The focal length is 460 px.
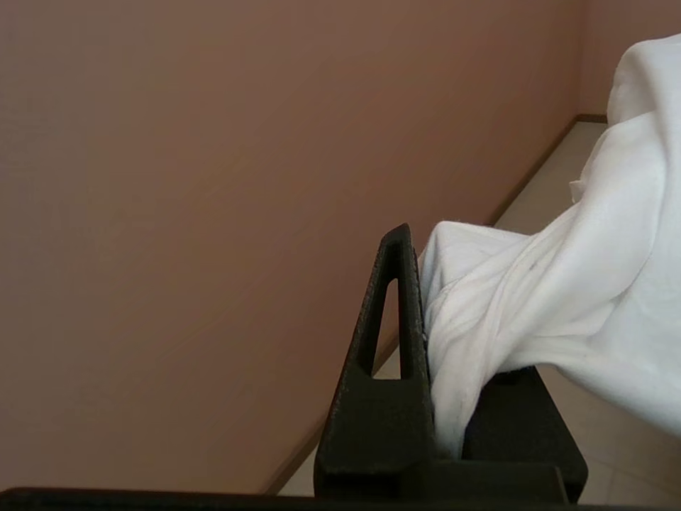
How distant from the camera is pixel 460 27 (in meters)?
1.032

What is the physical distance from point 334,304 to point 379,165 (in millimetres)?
293

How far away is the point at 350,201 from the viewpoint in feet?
2.909

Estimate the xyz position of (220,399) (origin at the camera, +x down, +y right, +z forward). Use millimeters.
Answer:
(230, -189, 755)

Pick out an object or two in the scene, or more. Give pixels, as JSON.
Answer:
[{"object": "duvet", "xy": [672, 270]}]

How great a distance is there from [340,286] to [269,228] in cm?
23.0

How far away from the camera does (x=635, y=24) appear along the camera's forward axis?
76.14 inches

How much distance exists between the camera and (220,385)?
74.9cm

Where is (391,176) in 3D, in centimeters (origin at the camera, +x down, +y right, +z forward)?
(-16.7, 11.3, 96.8)

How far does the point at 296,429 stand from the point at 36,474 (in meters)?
0.454

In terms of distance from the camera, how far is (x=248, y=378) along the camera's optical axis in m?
0.793

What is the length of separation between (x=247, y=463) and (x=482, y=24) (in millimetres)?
1101

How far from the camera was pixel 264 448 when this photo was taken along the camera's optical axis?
868 mm

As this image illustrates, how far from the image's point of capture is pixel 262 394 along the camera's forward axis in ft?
2.710

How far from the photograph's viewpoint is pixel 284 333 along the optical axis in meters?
0.832
